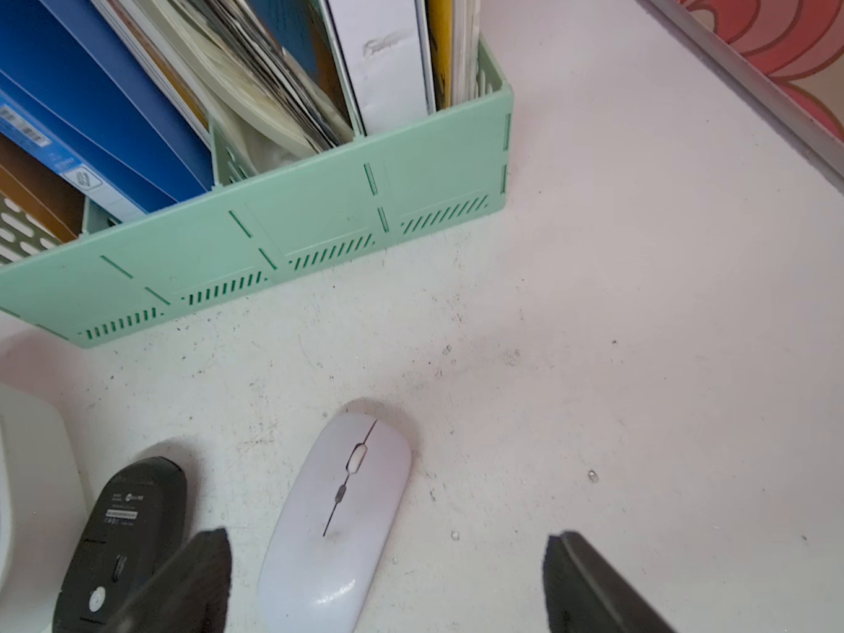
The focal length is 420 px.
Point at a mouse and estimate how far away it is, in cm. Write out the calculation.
Pixel: (338, 512)
Edges: (279, 515), (382, 552)
Size in the image = sqrt((382 - 279)^2 + (552 - 515)^2) = 109 px
True size ≈ 5.7 cm
Distance = focal length * true size / size in the image = 420 * 5.7 / 109 = 22.0 cm
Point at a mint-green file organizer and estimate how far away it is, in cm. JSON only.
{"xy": [400, 184], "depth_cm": 25.0}
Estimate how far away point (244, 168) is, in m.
0.281
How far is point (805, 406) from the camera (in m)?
0.215
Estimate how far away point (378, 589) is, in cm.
22.0
